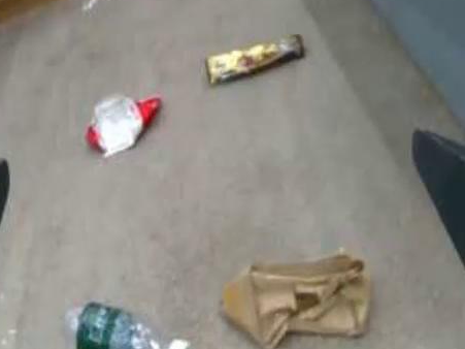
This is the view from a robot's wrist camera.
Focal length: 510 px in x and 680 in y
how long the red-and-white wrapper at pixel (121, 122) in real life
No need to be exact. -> 5 inches
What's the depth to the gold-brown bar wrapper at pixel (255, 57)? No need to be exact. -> 41 inches
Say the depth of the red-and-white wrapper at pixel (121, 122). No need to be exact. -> 40 inches
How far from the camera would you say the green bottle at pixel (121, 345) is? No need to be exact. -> 25 inches
